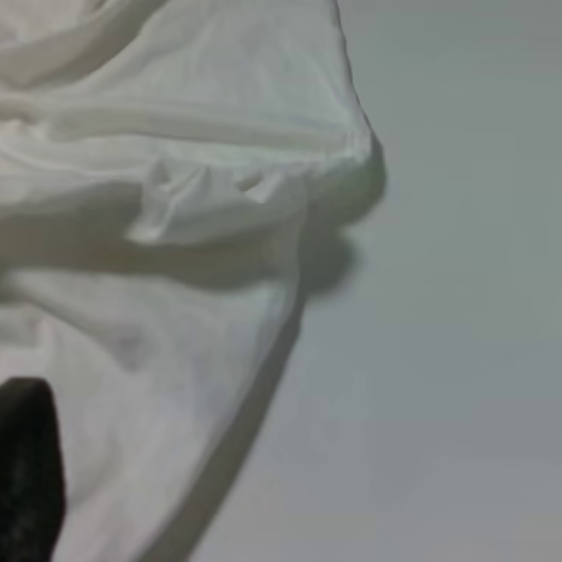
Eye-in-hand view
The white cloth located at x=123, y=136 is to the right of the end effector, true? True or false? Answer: false
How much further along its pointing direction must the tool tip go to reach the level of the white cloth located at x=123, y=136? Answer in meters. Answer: 0.354
